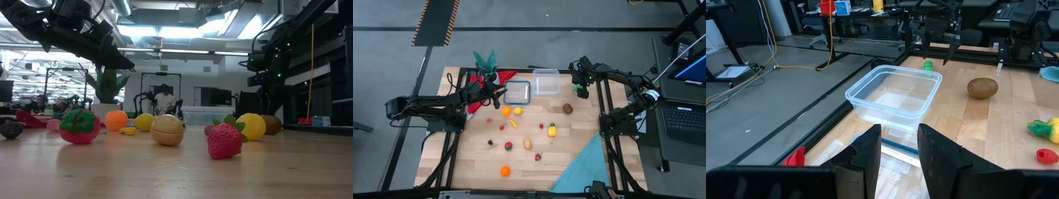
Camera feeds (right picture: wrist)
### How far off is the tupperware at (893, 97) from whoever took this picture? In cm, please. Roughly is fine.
around 46 cm

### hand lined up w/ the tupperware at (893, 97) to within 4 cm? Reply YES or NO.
NO

